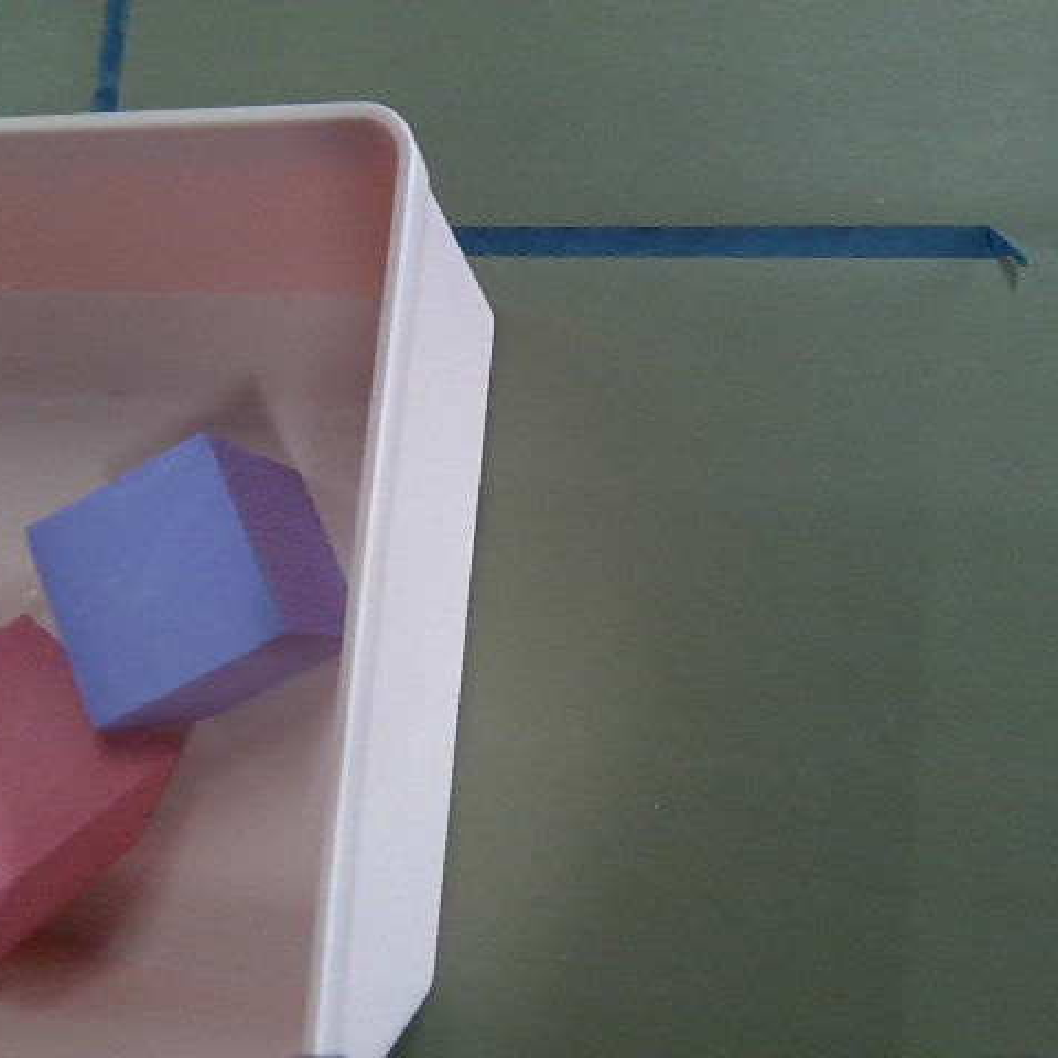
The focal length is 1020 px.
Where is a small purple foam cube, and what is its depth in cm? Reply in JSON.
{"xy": [192, 574], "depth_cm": 27.5}
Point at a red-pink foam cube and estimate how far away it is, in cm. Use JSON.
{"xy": [1, 803], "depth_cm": 26.9}
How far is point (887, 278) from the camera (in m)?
0.313
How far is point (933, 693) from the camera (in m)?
0.296
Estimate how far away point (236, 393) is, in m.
0.348
